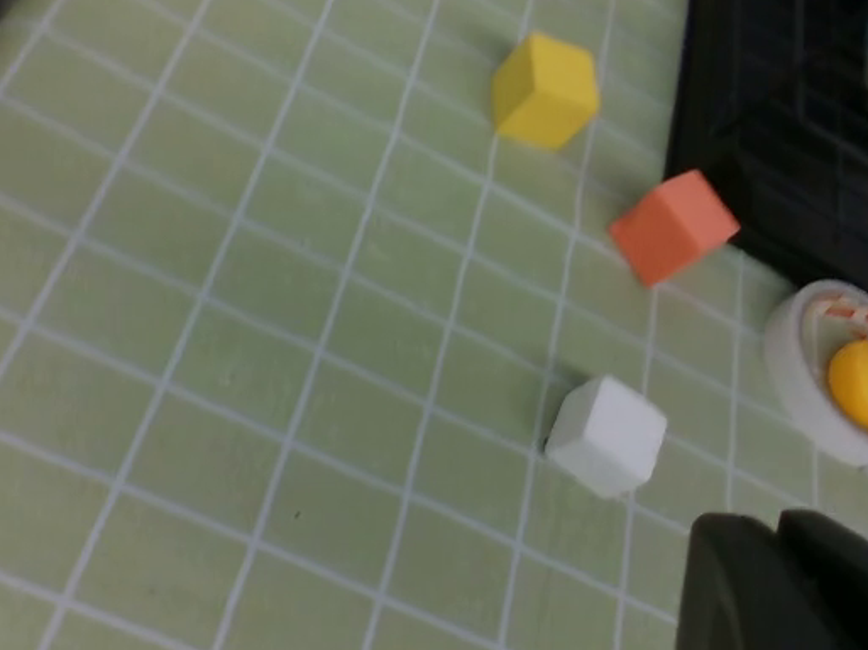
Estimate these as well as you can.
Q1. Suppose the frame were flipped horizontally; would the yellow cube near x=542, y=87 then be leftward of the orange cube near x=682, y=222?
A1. No.

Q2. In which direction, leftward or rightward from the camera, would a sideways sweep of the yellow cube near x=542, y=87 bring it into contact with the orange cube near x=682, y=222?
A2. Rightward.

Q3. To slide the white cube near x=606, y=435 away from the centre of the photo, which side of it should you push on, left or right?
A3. Left.

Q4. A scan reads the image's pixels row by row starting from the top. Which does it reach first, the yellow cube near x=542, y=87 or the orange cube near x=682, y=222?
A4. The yellow cube.

